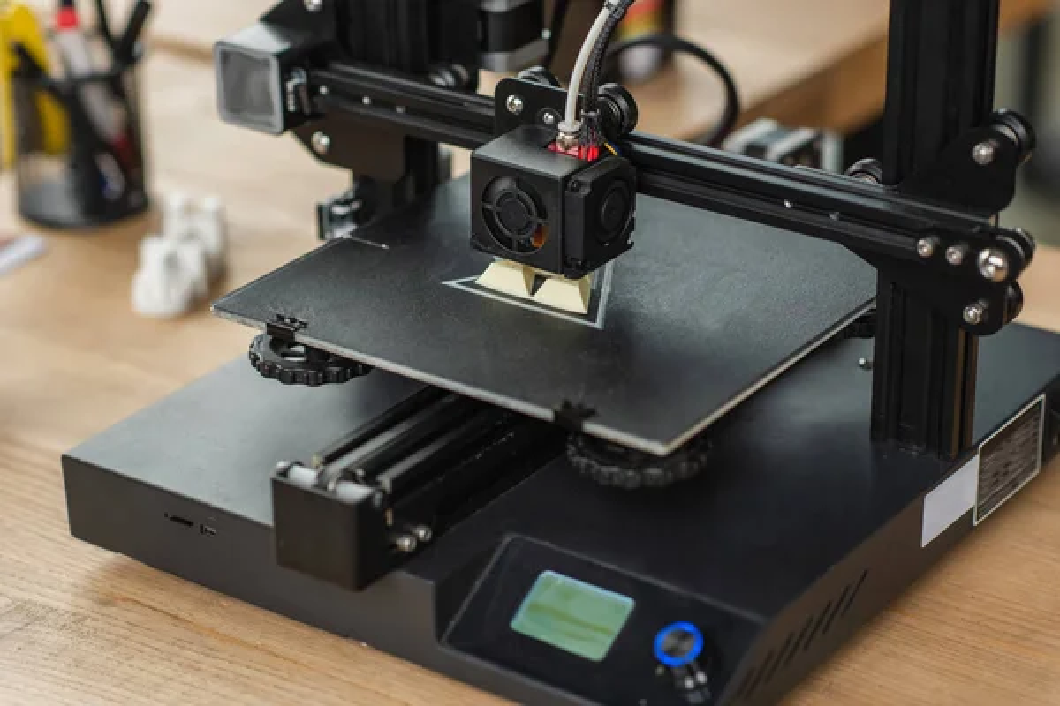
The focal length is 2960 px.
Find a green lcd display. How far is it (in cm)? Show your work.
Position in the image: (573, 615)
Edges: (520, 606), (624, 623)
Size in pixels = √((624 - 520)² + (623 - 606)²) = 105 px
True size ≈ 4.4 cm
Depth = focal length × true size / size in pixels = 2960 × 4.4 / 105 = 124.0 cm
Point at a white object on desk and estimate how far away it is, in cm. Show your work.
Position in the image: (181, 258)
Edges: (151, 316), (212, 198)
Size in pixels = √((212 - 151)² + (316 - 198)²) = 133 px
True size ≈ 7.1 cm
Depth = focal length × true size / size in pixels = 2960 × 7.1 / 133 = 158.0 cm
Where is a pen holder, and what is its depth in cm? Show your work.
Position in the image: (83, 152)
Edges: (78, 76), (80, 226)
Size in pixels = √((80 - 78)² + (226 - 76)²) = 150 px
True size ≈ 8.4 cm
Depth = focal length × true size / size in pixels = 2960 × 8.4 / 150 = 165.8 cm
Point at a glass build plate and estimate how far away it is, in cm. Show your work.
Position in the image: (559, 360)
Edges: (214, 307), (866, 307)
Size in pixels = 866 - 214 = 652 px
True size ≈ 28.4 cm
Depth = focal length × true size / size in pixels = 2960 × 28.4 / 652 = 128.9 cm
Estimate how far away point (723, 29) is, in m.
1.917
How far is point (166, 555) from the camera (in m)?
1.315
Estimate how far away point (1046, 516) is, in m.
1.370
